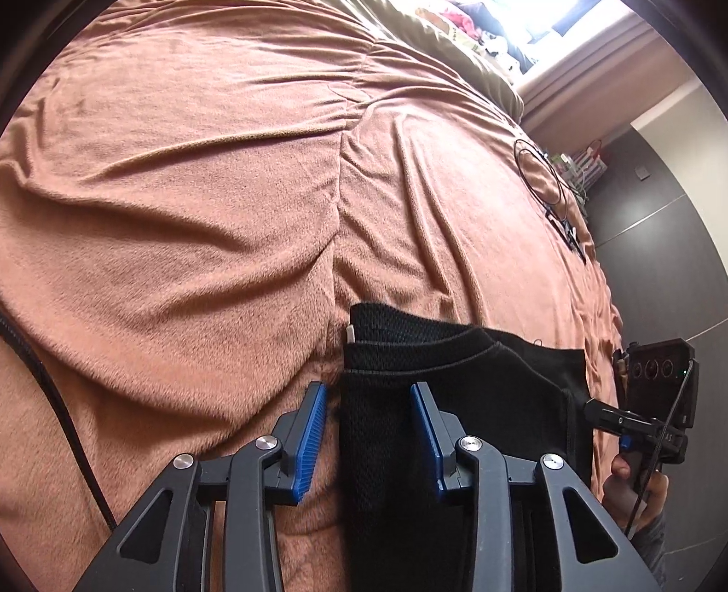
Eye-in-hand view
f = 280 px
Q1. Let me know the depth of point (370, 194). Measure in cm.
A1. 19.1 cm.

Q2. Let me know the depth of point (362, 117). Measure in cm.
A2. 24.2 cm.

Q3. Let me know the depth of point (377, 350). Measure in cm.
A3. 11.5 cm.

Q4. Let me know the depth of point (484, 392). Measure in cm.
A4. 13.1 cm.

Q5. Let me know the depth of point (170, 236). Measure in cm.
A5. 10.4 cm.

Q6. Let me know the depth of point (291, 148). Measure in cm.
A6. 17.4 cm.

